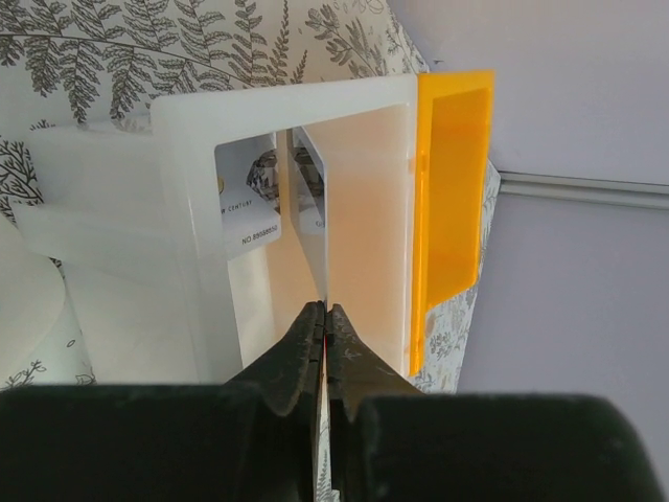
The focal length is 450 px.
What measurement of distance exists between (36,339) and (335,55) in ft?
0.68

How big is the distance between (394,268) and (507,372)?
56.1 cm

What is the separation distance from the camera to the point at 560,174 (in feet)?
2.10

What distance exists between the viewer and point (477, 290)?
71.1cm

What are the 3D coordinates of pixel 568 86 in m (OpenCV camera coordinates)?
(0.196, -0.138, 0.377)

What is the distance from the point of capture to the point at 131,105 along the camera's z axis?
0.16 metres

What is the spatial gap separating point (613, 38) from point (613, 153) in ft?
0.85

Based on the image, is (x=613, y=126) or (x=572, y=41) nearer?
(x=572, y=41)

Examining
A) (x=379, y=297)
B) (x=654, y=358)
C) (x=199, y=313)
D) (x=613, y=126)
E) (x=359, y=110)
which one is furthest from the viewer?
(x=654, y=358)

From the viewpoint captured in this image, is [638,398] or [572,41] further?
[638,398]

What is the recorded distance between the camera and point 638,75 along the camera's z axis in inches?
13.14

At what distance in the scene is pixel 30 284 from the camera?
13.7 centimetres

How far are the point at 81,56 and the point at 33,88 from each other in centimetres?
1.9

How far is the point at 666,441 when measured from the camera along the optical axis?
0.57m

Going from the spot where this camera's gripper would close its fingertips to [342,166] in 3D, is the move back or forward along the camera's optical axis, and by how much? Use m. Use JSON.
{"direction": "forward", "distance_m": 0.042}

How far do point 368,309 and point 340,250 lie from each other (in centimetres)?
3.0

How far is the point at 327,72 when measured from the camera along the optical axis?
25.5 centimetres

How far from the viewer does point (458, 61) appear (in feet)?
1.25

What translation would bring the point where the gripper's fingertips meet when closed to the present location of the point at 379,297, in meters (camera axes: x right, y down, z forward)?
(0.025, 0.001, 0.056)

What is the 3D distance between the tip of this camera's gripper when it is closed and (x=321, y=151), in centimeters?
7.6

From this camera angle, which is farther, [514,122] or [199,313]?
[514,122]

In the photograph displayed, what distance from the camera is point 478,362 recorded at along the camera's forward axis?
697mm

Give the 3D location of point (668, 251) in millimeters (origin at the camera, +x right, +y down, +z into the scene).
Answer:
(446, 1, 599)

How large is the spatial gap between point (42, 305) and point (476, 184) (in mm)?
242

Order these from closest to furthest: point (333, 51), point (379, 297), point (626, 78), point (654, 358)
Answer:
point (379, 297), point (333, 51), point (626, 78), point (654, 358)

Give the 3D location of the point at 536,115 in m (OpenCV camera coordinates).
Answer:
(0.205, -0.137, 0.455)

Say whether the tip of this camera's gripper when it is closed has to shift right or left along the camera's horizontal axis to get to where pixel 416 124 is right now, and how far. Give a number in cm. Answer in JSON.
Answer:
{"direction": "right", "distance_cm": 3.6}
